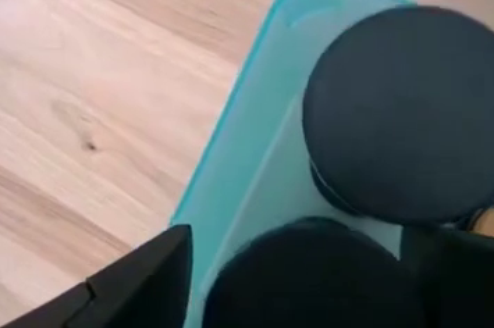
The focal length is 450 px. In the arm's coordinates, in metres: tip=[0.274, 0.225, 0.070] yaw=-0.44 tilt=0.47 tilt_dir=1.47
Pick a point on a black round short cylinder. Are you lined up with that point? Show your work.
Black round short cylinder: at (311, 324)
Going straight down, the gripper lands at: (303, 245)
Offset right in the image ≈ 0.003 m
Offset up in the image ≈ -0.013 m
Image right, in the arm's axes = (cos(yaw), sin(yaw)) = (cos(-0.44), sin(-0.44)) = (0.905, -0.426)
Image up, in the arm's axes = (-sin(yaw), cos(yaw)) = (0.426, 0.905)
Move = offset right × image right + offset up × image up = 0.003 × (0.905, -0.426) + (-0.013) × (0.426, 0.905) = (-0.003, -0.013) m
Target = tip + move = (0.274, 0.225) + (-0.003, -0.013) = (0.271, 0.212) m
Length of the move = √((-0.003)² + (-0.013)²) = 0.013 m
Lined up (within 0.02 m)? 0.013 < 0.02, so yes
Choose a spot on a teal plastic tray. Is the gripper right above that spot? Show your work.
Teal plastic tray: at (235, 170)
Going straight down, the gripper lands at: (303, 245)
Offset right in the image ≈ -0.035 m
Offset up in the image ≈ 0.025 m
Image right, in the arm's axes = (cos(yaw), sin(yaw)) = (cos(-0.44), sin(-0.44)) = (0.905, -0.426)
Image up, in the arm's axes = (-sin(yaw), cos(yaw)) = (0.426, 0.905)
Move = offset right × image right + offset up × image up = -0.035 × (0.905, -0.426) + 0.025 × (0.426, 0.905) = (-0.021, 0.038) m
Target = tip + move = (0.274, 0.225) + (-0.021, 0.038) = (0.253, 0.263) m
Length of the move = √((-0.021)² + 0.038²) = 0.043 m
Lined up (within 0.02 m)? 0.043 ≥ 0.02, so no
